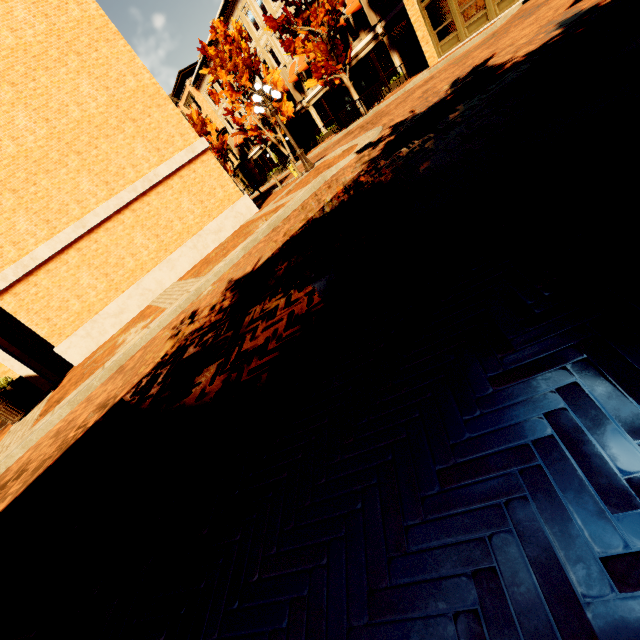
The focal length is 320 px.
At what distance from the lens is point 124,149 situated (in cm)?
1167

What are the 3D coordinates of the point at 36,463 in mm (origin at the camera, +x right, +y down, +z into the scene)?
(-4419, 2237, 4988)

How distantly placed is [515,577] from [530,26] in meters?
12.1

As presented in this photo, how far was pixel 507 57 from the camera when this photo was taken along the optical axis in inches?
272

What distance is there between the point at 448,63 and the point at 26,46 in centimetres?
1589

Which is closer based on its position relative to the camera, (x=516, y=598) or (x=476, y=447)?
(x=516, y=598)

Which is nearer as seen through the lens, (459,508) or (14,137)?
(459,508)

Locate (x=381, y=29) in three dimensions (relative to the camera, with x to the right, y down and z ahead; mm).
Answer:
(4123, -19475, 21453)

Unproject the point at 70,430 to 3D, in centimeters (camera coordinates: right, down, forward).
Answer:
(-411, 182, 527)

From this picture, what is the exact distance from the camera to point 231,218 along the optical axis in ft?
45.4

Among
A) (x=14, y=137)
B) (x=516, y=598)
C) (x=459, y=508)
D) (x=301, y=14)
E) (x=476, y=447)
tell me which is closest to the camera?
(x=516, y=598)

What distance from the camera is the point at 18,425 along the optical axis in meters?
8.41

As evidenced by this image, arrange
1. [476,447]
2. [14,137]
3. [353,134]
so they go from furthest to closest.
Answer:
[353,134]
[14,137]
[476,447]

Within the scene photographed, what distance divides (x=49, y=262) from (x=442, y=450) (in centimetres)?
1365

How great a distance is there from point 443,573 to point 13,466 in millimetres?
7848

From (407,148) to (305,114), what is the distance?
30641mm

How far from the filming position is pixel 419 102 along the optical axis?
10141mm

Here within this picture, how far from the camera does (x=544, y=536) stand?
93cm

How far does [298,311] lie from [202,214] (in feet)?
38.9

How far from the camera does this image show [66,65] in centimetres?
1064

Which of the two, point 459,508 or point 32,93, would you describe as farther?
point 32,93

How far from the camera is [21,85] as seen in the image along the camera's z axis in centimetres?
1009

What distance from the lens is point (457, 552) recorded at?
1024 mm
